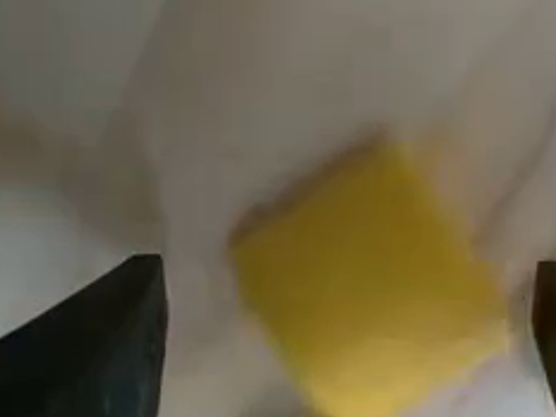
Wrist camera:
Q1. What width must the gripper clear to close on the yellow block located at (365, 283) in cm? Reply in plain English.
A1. Width-wise, the yellow block located at (365, 283) comes in at 3.0 cm.

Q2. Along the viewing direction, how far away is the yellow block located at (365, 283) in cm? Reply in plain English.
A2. Measured from the camera, the yellow block located at (365, 283) is 10.5 cm away.

